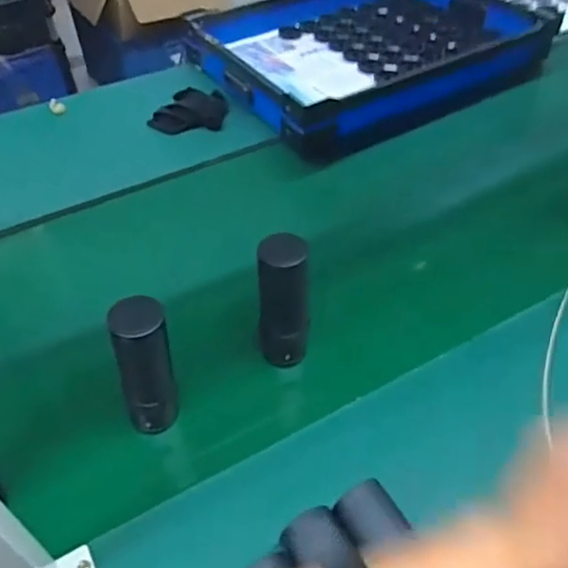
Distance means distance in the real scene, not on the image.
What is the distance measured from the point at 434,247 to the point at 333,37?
62.1 cm

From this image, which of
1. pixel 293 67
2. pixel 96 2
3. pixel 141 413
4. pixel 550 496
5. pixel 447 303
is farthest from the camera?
pixel 96 2

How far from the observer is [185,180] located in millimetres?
1031

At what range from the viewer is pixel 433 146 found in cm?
102.8

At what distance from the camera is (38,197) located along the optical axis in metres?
0.943

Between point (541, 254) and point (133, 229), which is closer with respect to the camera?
point (541, 254)

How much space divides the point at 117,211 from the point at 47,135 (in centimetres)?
21.2

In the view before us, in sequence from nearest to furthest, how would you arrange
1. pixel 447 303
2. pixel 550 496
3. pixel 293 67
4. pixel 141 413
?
pixel 550 496
pixel 141 413
pixel 447 303
pixel 293 67

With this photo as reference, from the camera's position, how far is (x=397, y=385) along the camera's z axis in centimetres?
67.3

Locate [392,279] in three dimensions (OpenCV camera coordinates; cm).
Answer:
(18.0, -0.8, 97.0)

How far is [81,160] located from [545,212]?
75.9cm

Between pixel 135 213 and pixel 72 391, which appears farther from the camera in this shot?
pixel 135 213

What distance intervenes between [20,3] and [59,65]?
0.332m

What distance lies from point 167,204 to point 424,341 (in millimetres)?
504

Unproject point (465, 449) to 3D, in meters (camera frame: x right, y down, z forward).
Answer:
(0.187, 0.170, 0.612)

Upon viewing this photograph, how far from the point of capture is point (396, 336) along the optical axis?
3.201 feet

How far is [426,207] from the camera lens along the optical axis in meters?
0.946

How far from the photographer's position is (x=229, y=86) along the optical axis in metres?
1.091

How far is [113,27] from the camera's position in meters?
2.321

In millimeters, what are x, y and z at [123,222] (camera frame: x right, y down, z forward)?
(-283, -108, 1014)

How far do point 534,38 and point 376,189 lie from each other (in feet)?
1.563

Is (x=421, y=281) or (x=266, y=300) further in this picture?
(x=421, y=281)

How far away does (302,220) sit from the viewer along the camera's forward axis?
3.377ft
